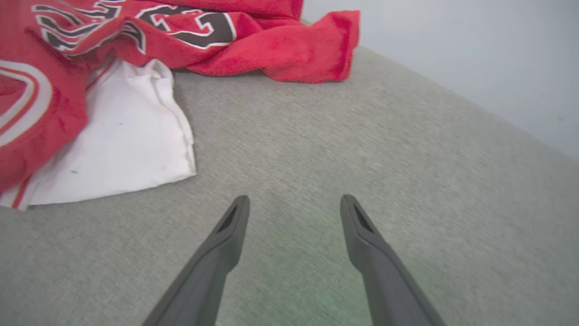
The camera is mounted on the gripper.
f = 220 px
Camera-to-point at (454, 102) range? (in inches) 9.2 in
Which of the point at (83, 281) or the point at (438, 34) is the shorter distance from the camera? the point at (83, 281)
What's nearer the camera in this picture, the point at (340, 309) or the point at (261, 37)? the point at (340, 309)
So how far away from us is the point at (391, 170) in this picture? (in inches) 7.2 in
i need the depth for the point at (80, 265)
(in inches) 5.5 in
